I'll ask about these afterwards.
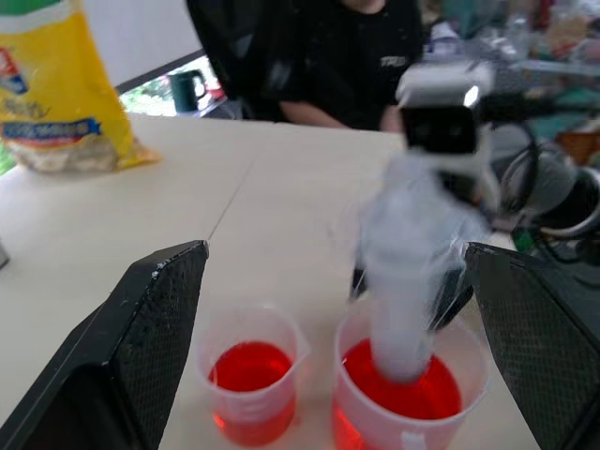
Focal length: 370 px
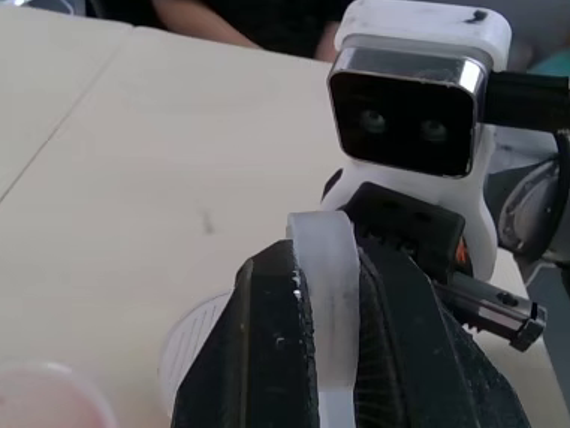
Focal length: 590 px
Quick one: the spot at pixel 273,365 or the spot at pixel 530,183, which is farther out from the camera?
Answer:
the spot at pixel 530,183
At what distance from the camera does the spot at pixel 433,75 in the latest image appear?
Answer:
15.0 cm
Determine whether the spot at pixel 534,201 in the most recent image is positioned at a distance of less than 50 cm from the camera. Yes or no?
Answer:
yes
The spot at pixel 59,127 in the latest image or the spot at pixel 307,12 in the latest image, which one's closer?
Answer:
the spot at pixel 59,127 in the latest image
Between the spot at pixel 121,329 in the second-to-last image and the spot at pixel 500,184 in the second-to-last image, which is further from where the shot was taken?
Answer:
the spot at pixel 500,184 in the second-to-last image
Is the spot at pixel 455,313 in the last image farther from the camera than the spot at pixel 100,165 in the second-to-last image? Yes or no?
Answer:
no
